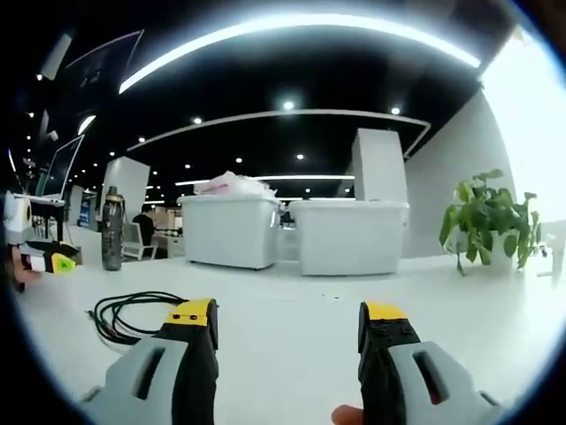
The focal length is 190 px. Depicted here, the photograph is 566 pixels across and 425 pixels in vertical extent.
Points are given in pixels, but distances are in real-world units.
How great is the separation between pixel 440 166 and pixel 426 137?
75.0cm

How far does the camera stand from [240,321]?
24.0 cm

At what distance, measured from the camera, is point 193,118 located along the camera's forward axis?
280.6cm

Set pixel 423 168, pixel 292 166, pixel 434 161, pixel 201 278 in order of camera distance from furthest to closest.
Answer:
1. pixel 292 166
2. pixel 423 168
3. pixel 434 161
4. pixel 201 278

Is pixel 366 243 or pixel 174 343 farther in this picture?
pixel 366 243

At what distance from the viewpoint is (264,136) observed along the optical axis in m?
3.627

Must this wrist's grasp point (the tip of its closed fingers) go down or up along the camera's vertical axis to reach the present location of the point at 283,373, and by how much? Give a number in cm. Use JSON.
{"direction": "down", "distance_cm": 9.7}

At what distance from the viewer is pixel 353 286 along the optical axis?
1.461ft

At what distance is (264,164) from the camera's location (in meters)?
4.681

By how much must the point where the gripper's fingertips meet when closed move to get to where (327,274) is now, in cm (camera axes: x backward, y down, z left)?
(-44.3, 14.0, -10.1)

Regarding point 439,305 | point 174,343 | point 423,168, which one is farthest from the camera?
point 423,168

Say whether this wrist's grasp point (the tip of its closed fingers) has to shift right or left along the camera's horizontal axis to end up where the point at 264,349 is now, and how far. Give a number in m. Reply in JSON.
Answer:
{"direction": "left", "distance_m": 0.043}

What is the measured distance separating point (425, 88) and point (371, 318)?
3149mm

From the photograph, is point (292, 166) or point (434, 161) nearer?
point (434, 161)

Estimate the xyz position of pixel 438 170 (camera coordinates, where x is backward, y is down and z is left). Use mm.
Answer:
(-2508, -751, -2572)

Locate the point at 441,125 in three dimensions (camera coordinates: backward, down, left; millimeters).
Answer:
(-2240, -1548, -2634)

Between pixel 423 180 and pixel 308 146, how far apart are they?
2.585 m

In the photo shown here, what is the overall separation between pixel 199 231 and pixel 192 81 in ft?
8.611

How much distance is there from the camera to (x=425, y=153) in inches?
114.35

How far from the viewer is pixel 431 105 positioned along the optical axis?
2.041 m

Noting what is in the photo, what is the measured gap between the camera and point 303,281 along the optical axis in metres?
0.522

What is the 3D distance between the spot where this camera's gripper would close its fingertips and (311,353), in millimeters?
109

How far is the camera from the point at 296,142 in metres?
3.831

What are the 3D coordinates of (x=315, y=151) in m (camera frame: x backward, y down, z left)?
(-4.181, -1.423, -0.528)

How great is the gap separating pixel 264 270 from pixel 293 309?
1.227 ft

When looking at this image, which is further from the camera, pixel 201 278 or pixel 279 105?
pixel 279 105

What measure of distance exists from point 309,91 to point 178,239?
3056 mm
